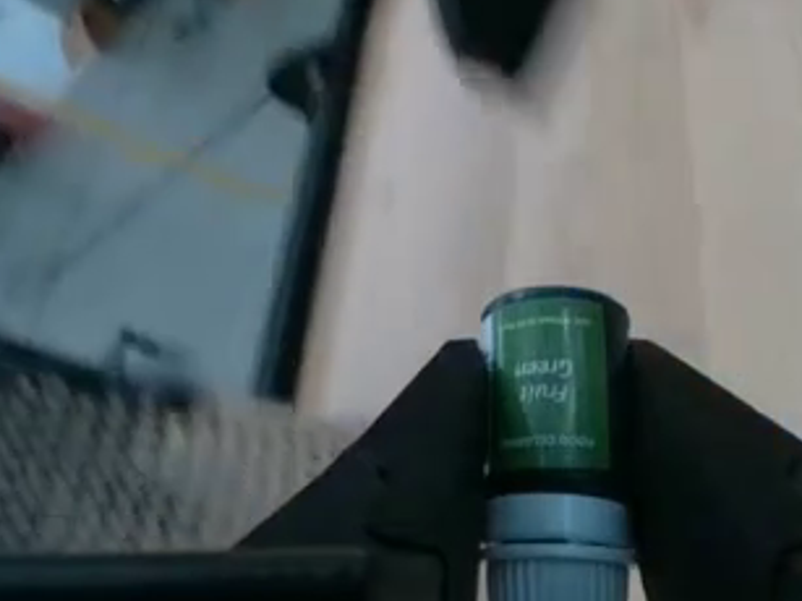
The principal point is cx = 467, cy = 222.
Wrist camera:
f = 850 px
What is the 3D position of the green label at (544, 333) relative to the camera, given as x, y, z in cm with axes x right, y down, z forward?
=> (0.9, 1.2, 9.5)
